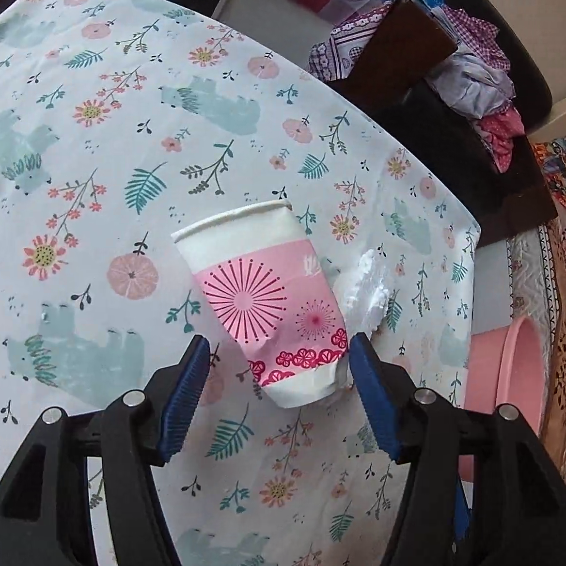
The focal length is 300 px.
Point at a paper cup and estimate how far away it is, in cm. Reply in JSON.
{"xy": [253, 260], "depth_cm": 11.5}
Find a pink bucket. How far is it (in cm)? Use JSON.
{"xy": [506, 372], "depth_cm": 21.3}
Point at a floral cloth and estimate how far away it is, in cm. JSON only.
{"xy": [102, 118], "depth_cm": 12.9}
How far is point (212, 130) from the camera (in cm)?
16.2
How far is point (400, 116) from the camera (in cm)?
73.2
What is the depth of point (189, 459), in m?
0.113
